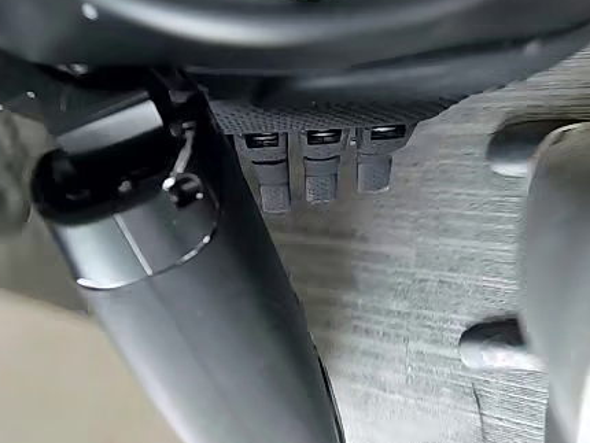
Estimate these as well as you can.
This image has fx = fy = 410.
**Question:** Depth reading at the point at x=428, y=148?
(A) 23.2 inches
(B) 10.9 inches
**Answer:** A

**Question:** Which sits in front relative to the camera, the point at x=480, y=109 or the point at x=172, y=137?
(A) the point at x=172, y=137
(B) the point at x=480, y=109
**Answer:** A

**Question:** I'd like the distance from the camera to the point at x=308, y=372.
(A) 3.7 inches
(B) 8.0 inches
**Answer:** A

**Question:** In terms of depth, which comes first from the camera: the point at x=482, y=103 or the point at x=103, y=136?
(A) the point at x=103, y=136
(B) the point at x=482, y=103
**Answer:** A

